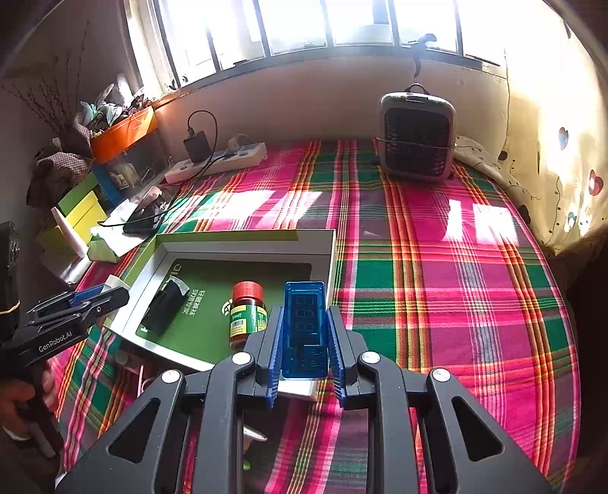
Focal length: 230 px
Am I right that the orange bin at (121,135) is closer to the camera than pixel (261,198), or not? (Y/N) N
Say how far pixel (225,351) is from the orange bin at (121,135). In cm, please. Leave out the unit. 60.0
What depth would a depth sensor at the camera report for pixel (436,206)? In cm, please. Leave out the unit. 27.3
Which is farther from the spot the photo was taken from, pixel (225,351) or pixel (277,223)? pixel (277,223)
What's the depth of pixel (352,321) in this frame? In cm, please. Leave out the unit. 19.0
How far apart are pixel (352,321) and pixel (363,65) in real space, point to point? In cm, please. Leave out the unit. 47.6
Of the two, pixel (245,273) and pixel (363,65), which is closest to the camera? pixel (245,273)
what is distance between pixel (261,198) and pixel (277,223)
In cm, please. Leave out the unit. 7.4
